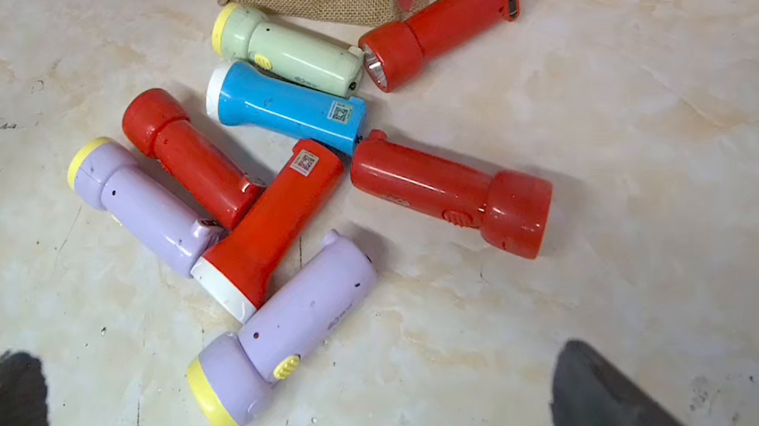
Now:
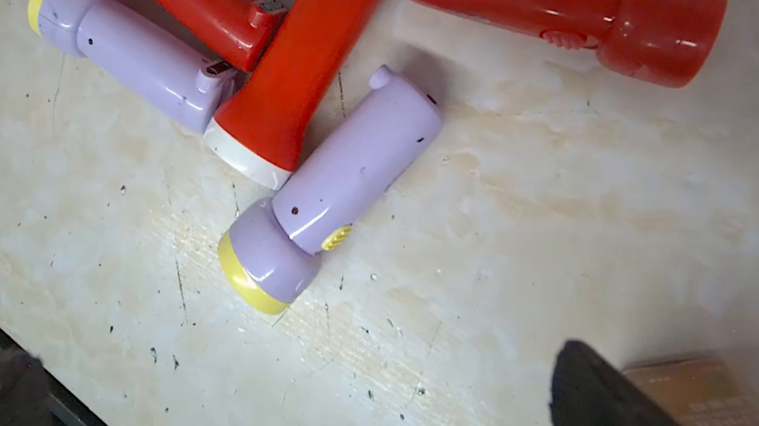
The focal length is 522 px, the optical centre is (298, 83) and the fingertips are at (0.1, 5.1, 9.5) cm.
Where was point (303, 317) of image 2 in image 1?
out of view
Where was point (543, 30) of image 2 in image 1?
[443, 211]
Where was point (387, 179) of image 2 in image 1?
[330, 316]
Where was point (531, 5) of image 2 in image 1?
[433, 192]
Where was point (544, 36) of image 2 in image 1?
[444, 216]
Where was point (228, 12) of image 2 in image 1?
[224, 180]
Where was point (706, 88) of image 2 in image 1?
[559, 268]
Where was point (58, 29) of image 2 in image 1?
[91, 181]
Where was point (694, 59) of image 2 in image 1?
[537, 234]
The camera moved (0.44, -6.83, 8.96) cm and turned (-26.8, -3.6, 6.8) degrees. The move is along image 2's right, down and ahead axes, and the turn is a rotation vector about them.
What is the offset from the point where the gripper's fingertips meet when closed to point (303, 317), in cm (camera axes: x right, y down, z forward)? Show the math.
Match in image 1: out of view, so can't triangulate
Estimated depth: about 27.7 cm
Right of the camera: about 0.3 cm
Down from the camera: about 11.6 cm
From the fingertips = (right, down, depth) - fingertips = (0.3, 11.6, 27.7) - (0.1, 5.1, 9.5) = (0.2, 6.5, 18.2) cm
Between the fingers? no
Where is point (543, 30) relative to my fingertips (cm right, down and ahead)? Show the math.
Match in image 1: (443, 211)
Lens distortion: small, but non-square pixels can throw off triangulation
Estimated depth: about 22.4 cm
Right of the camera: about 10.5 cm
Down from the camera: about -2.1 cm
From the fingertips = (right, down, depth) - fingertips = (10.5, -2.1, 22.4) - (0.1, 5.1, 9.5) = (10.4, -7.2, 12.9) cm
Between the fingers? no
